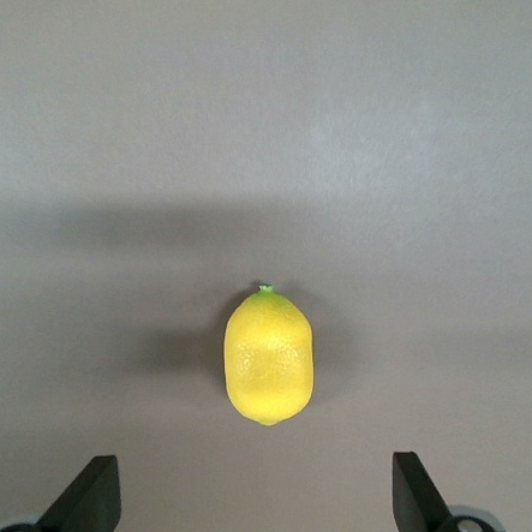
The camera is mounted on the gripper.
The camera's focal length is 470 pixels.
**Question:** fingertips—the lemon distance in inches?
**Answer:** 4.7 inches

